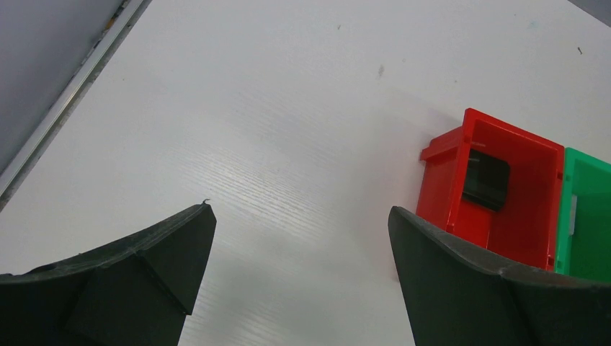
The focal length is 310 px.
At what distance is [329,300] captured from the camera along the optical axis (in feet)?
1.056

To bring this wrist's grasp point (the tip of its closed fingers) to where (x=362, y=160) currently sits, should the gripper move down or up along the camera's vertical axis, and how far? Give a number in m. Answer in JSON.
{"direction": "up", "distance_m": 0.035}

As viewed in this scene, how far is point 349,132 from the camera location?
1.172 feet

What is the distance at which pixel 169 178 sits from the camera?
31.0 centimetres

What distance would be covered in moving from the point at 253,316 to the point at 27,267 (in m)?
0.205

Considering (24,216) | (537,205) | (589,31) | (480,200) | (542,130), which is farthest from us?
(589,31)

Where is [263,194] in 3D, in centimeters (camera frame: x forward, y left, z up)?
(32.6, 4.8, -1.9)

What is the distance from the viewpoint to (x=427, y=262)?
3.86 inches

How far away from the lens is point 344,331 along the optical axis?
32.0 cm

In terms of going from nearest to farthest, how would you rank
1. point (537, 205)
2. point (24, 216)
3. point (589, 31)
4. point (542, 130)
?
point (24, 216) → point (537, 205) → point (542, 130) → point (589, 31)

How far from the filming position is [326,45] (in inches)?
14.54

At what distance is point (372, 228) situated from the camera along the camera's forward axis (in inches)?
13.55

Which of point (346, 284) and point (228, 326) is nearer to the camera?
point (228, 326)

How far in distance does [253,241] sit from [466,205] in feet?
0.824

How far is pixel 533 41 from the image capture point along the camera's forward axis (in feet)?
1.444

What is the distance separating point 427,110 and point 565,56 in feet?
0.831

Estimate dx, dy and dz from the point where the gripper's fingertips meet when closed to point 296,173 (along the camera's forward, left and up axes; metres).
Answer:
(0.187, 0.009, 0.020)

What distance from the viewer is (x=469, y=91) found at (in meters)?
0.403

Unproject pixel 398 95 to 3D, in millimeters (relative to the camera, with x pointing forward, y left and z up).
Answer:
(379, -108, 99)

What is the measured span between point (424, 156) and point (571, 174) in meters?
0.144

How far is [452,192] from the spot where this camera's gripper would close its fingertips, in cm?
19.3

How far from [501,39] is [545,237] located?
282 mm

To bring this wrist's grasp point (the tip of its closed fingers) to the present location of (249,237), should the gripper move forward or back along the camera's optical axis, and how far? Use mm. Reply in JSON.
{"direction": "forward", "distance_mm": 167}

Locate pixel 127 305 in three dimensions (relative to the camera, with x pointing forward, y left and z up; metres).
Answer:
(0.081, 0.048, -0.034)

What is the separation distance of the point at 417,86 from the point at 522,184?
16.5 cm

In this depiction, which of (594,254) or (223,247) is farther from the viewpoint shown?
(594,254)

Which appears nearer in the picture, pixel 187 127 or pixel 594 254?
pixel 187 127
